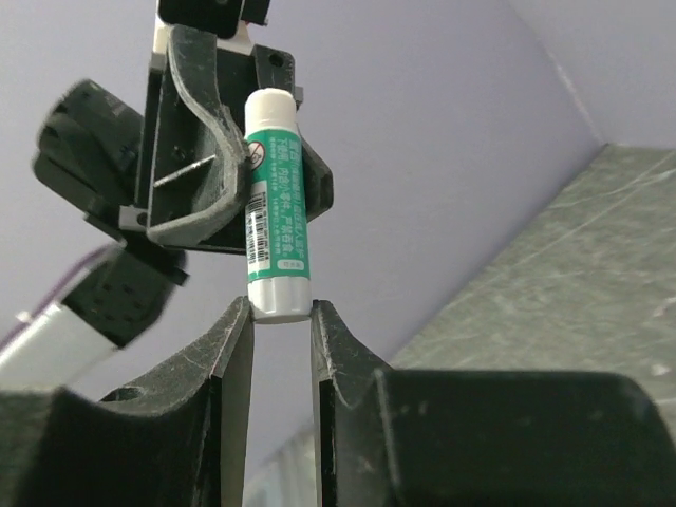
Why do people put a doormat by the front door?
To wipe dirt off shoes
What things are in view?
A green and white tube, black gripper fingers, another black gripper on a robot arm, a pale wall and a grey-green surface.
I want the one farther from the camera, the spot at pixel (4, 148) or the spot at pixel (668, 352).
spot at pixel (4, 148)
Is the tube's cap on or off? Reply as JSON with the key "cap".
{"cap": "on"}
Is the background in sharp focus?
No, the background looks soft and somewhat blurry.
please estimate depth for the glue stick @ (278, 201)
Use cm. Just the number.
13.8
